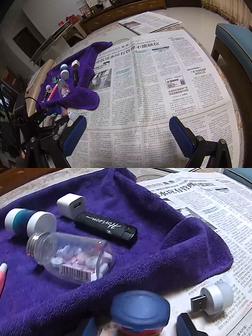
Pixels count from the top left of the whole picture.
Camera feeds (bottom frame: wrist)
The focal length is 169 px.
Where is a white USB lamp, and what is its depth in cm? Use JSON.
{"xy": [215, 297], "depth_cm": 11.3}
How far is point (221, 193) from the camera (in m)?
0.274
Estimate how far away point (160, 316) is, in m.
0.094
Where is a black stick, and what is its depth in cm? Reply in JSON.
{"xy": [106, 227], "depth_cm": 17.1}
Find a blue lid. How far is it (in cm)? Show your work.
Position in the image: (140, 312)
Edges: (110, 311), (169, 311)
Size in pixels = 169 - 110 = 59 px
Actual size ~ 3.5 cm
Depth = focal length * actual size / size in pixels = 169 * 3.5 / 59 = 10.0 cm
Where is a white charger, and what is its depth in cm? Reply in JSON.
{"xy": [70, 205], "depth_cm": 18.3}
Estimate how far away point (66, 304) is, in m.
0.093
